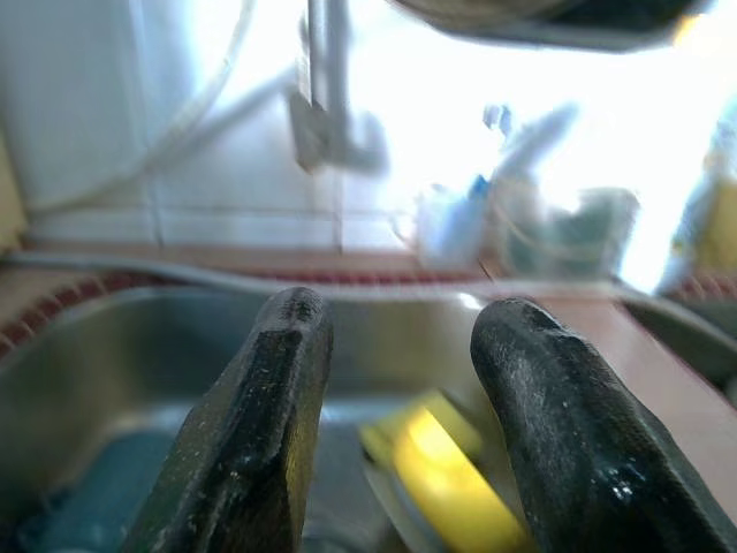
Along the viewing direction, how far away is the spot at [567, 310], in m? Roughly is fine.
It's about 0.40 metres away.
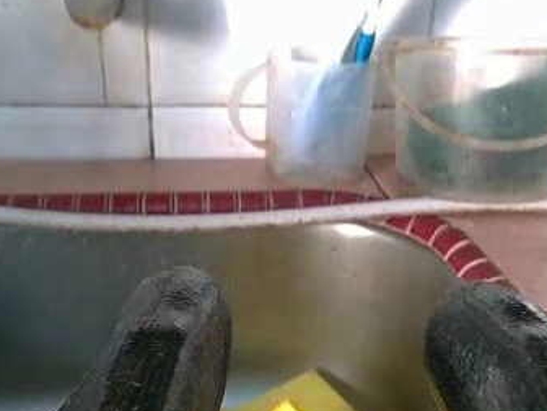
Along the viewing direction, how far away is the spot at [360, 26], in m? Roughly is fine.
It's about 0.38 metres away.
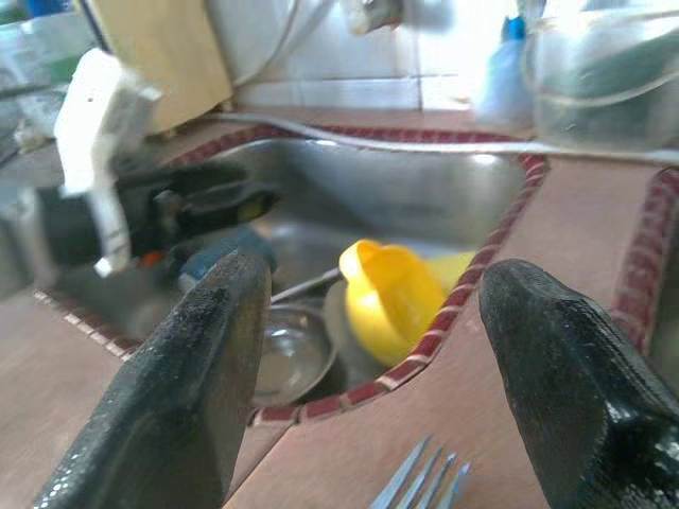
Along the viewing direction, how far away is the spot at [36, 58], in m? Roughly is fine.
It's about 0.61 metres away.
